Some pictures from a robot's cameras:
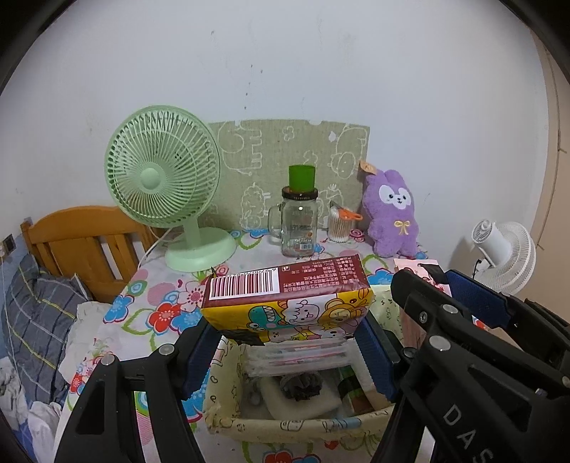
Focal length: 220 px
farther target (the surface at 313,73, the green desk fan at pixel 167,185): The surface at 313,73.
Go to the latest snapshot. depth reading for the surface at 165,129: 247 mm.
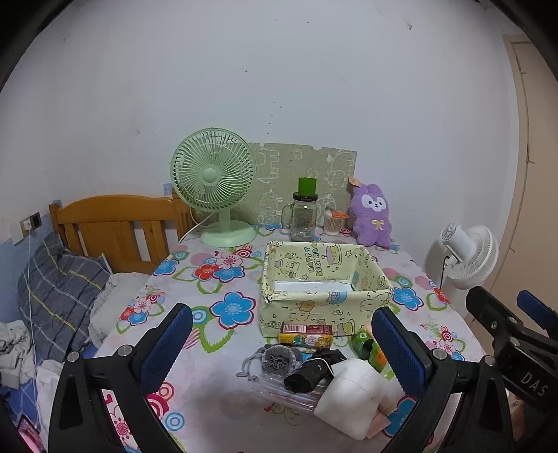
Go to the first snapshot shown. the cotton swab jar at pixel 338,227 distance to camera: 501 mm.
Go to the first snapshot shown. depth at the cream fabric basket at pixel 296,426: 113 mm.
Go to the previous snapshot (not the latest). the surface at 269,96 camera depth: 412 mm.
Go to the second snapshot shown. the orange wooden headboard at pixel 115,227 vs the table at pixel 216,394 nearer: The table.
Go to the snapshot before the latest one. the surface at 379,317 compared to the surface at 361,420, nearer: The surface at 361,420.
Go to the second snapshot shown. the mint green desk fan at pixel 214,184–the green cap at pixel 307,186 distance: 253 mm.
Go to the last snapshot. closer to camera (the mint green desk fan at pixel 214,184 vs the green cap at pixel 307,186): The mint green desk fan.
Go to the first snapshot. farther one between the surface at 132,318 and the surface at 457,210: The surface at 457,210.
